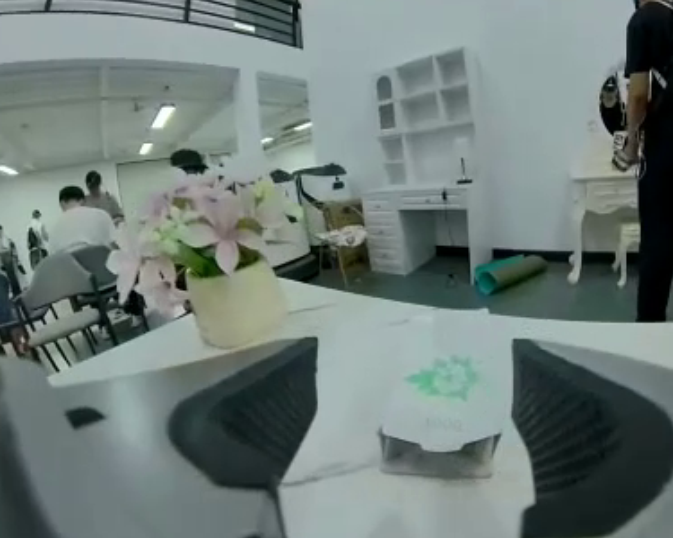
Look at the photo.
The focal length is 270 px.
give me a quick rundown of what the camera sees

A gripper's two dark ribbed pads are on either side of a white pack with a green floral print, on a pale tabletop next to a pot of pink and white flowers. Behind it is a large white room with a desk and shelves, a rolled green mat on the floor and a vanity table. Several people are around, including one in dark clothes standing at the right.

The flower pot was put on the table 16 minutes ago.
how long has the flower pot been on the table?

16 minutes

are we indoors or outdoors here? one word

Indoors

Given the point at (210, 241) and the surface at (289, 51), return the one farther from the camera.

the surface at (289, 51)

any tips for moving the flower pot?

Grip it by the pot's sides and keep clear of the petals so they don't get bent.

